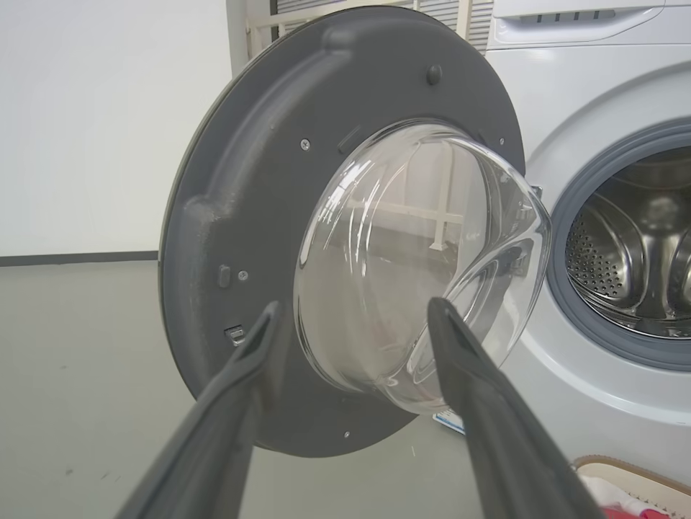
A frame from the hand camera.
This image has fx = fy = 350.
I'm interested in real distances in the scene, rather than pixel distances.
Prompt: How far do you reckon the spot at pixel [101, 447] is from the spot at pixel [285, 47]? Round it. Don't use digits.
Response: Eighty centimetres.

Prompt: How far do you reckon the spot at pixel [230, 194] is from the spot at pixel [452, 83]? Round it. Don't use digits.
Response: Twenty-three centimetres.

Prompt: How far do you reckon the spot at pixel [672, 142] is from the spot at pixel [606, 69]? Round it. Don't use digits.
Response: Twelve centimetres.

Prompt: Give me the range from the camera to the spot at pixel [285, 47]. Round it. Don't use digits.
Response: Twenty-three centimetres.

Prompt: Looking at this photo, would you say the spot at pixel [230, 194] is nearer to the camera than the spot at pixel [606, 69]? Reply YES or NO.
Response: YES.

